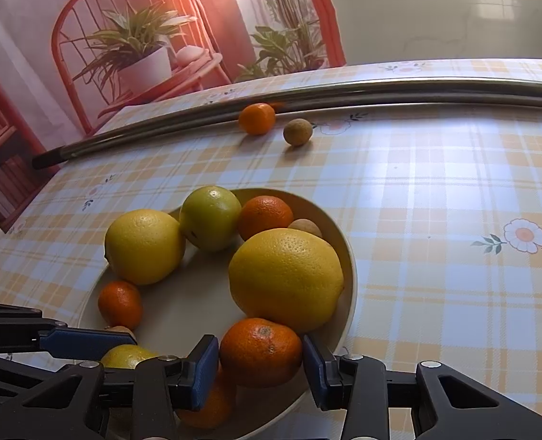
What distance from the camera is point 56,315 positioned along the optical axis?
28.4cm

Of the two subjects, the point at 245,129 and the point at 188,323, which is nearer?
the point at 188,323

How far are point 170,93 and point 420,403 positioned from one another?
927 millimetres

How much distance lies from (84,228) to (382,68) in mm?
436

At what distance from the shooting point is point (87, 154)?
56.4cm

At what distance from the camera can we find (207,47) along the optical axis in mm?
890

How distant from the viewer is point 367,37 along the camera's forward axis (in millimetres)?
1253

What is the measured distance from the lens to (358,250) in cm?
23.2

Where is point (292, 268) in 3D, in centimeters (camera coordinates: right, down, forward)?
(1.0, 2.3, 16.9)

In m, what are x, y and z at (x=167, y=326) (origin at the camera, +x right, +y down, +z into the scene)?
(-0.070, 0.072, 0.228)

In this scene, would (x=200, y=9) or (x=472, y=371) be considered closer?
(x=472, y=371)

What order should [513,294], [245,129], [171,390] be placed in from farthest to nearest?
1. [245,129]
2. [513,294]
3. [171,390]

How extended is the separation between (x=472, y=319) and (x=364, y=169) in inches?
6.23

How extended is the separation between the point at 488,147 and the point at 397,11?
3.899ft

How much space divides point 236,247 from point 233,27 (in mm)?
876

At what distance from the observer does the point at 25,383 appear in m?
0.10

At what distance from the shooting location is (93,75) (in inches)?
28.51

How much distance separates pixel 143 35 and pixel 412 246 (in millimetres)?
829

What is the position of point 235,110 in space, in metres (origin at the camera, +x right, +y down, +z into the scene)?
(-0.042, -0.134, 0.419)

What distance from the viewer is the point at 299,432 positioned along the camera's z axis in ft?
0.49

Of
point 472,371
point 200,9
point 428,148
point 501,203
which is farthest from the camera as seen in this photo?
point 200,9

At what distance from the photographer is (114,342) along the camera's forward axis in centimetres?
18.8
